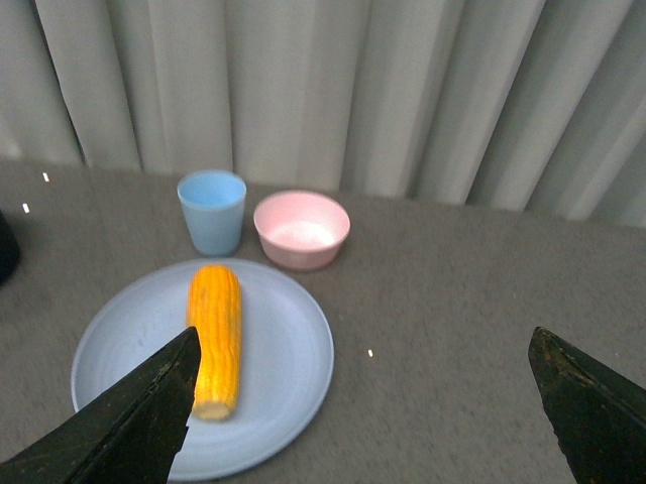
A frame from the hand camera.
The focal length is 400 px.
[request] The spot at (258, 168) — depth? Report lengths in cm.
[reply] 63.5 centimeters
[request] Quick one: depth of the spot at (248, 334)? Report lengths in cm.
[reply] 40.6 centimeters
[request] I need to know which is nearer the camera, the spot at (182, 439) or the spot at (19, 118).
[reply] the spot at (182, 439)
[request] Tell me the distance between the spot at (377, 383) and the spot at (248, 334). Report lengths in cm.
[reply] 13.6 centimeters
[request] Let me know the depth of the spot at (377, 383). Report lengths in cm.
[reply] 38.9 centimeters
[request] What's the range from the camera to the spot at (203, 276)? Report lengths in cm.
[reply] 40.3 centimeters
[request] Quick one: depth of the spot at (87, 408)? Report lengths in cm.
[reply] 7.1 centimeters
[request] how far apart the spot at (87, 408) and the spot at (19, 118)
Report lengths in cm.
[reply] 68.3 centimeters
